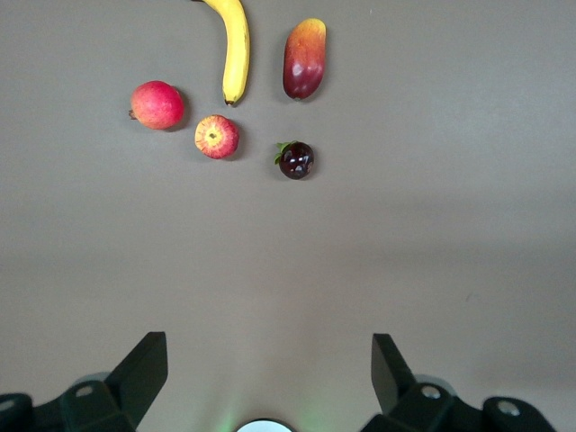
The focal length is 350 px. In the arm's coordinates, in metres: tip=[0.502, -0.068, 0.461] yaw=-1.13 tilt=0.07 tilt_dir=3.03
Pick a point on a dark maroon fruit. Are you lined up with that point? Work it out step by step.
Dark maroon fruit: pixel (294, 157)
Where the gripper would land: (294, 216)
Offset right in the image ≈ 0.003 m
Offset up in the image ≈ 0.102 m
Image right, in the arm's axes = (cos(yaw), sin(yaw)) = (cos(-1.13), sin(-1.13)) = (0.427, -0.904)
Image up, in the arm's axes = (-sin(yaw), cos(yaw)) = (0.904, 0.427)
Move = offset right × image right + offset up × image up = 0.003 × (0.427, -0.904) + 0.102 × (0.904, 0.427) = (0.093, 0.041) m
Target = tip + move = (0.502, -0.068) + (0.093, 0.041) = (0.595, -0.027) m
Length of the move = √(0.093² + 0.041²) = 0.102 m
Lined up (within 0.02 m)? 0.102 ≥ 0.02, so no
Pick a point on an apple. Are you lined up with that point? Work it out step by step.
Apple: pixel (217, 137)
Where the gripper would land: (294, 216)
Offset right in the image ≈ -0.118 m
Offset up in the image ≈ 0.135 m
Image right, in the arm's axes = (cos(yaw), sin(yaw)) = (cos(-1.13), sin(-1.13)) = (0.427, -0.904)
Image up, in the arm's axes = (-sin(yaw), cos(yaw)) = (0.904, 0.427)
Move = offset right × image right + offset up × image up = -0.118 × (0.427, -0.904) + 0.135 × (0.904, 0.427) = (0.072, 0.164) m
Target = tip + move = (0.502, -0.068) + (0.072, 0.164) = (0.574, 0.096) m
Length of the move = √(0.072² + 0.164²) = 0.179 m
Lined up (within 0.02 m)? 0.179 ≥ 0.02, so no
